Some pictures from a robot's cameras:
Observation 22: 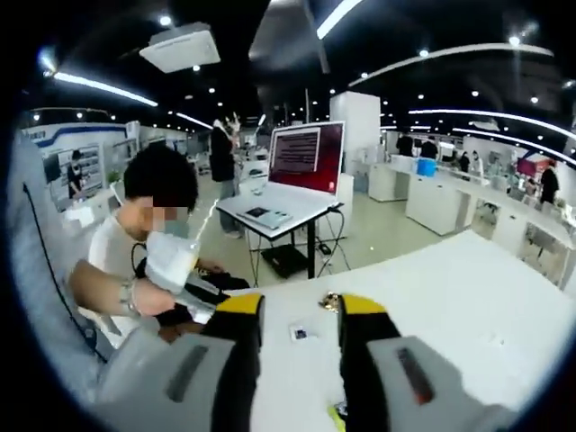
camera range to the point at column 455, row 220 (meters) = 2.07
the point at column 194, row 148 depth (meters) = 4.79
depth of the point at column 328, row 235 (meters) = 2.19
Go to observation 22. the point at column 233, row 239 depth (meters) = 2.23
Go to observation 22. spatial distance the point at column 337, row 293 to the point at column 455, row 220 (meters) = 2.75
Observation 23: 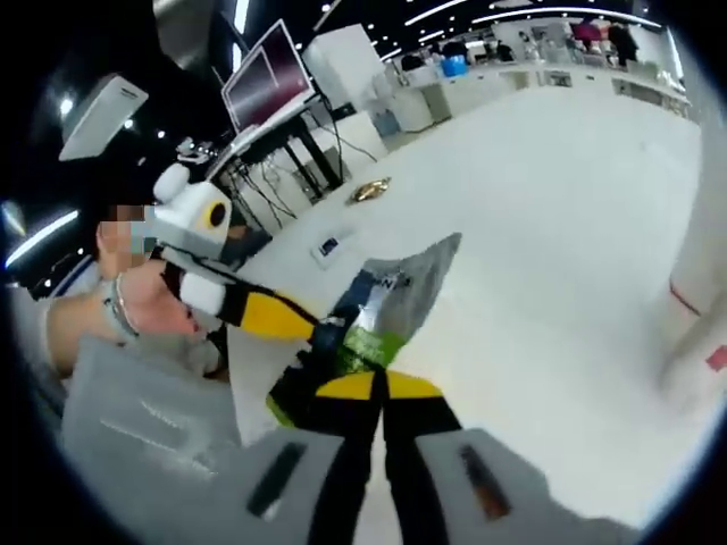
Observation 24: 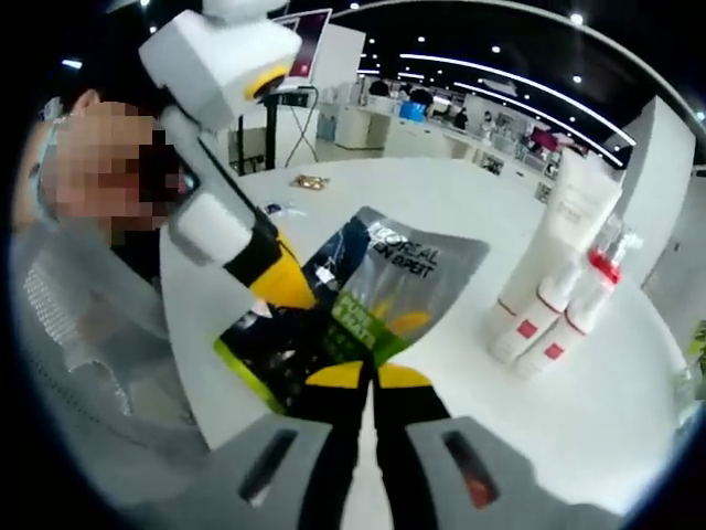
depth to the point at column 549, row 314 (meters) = 0.13
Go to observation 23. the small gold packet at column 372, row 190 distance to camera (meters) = 0.34
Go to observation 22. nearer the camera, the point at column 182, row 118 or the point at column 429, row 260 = point at column 429, row 260
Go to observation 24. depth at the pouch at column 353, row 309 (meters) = 0.14
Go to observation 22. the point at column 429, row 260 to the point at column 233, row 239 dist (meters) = 2.13
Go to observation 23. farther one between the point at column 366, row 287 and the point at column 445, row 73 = point at column 445, row 73
